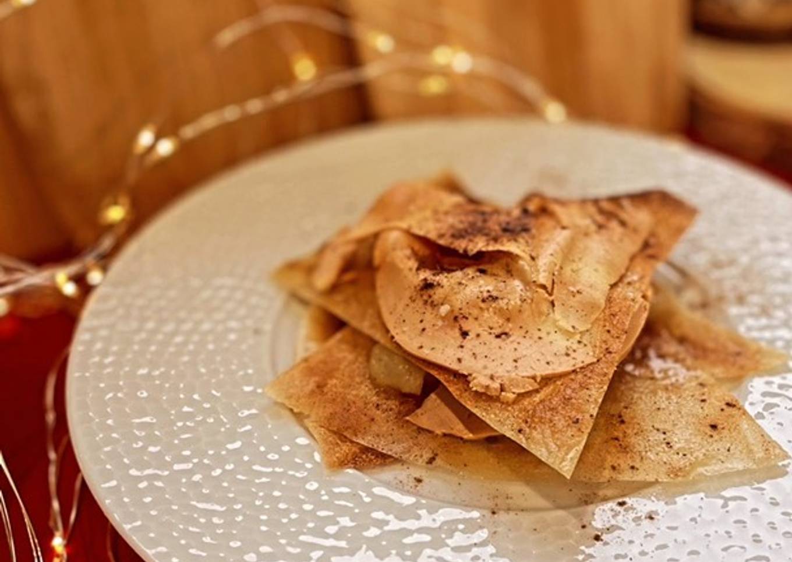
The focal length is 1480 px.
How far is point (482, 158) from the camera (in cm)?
59.7
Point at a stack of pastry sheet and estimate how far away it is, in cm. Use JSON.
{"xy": [516, 344], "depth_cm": 45.1}
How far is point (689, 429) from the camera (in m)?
0.45
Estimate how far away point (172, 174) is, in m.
0.62
